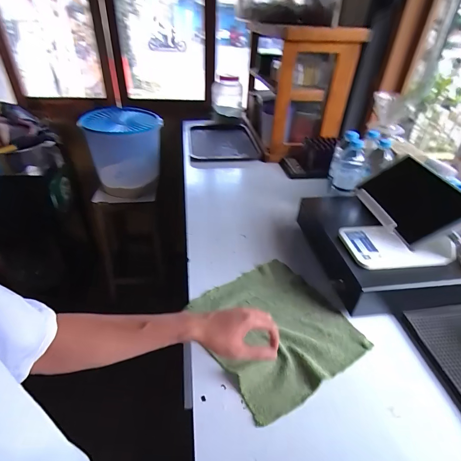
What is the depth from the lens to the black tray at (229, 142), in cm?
131.2
